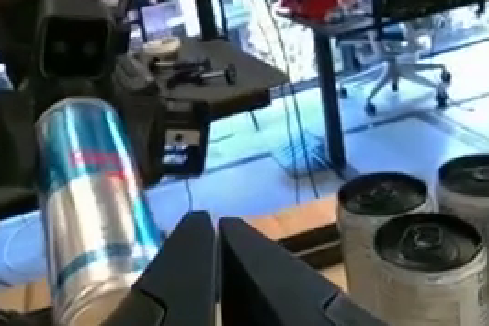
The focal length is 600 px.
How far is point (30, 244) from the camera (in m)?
2.895
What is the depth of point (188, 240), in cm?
9.0
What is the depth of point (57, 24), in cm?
37.4
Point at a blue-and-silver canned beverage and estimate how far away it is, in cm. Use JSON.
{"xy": [79, 151], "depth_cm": 28.7}
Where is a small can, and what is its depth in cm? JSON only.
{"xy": [386, 196], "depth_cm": 36.0}
